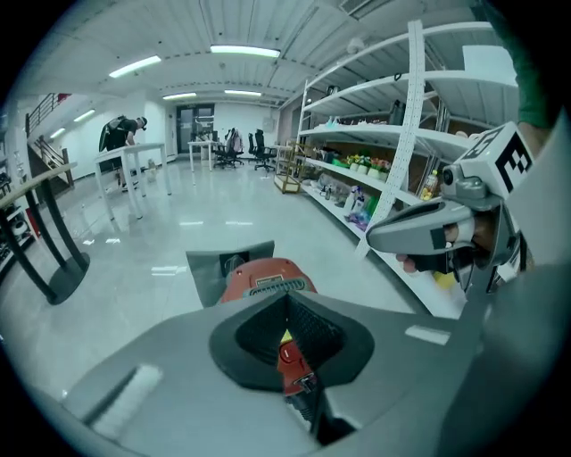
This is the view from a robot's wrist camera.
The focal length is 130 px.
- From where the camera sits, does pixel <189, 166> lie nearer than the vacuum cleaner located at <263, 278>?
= no
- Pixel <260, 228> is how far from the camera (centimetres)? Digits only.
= 122.3
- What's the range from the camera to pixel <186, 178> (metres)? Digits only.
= 2.466
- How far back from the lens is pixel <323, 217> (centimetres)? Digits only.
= 157.6
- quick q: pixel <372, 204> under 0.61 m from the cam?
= no
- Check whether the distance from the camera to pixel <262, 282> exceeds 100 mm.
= yes
